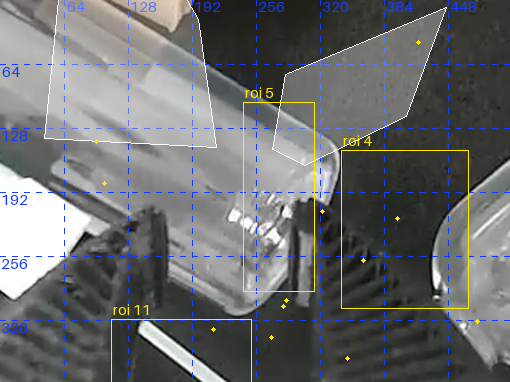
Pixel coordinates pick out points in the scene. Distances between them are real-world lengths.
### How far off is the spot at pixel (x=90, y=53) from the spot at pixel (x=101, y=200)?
30 mm

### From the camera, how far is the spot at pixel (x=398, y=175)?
173 mm

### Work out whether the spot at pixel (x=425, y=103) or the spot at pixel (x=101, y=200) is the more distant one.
the spot at pixel (x=425, y=103)

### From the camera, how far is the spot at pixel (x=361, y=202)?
173 mm

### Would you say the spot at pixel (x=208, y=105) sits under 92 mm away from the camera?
no

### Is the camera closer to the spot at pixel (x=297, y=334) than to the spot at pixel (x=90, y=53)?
no

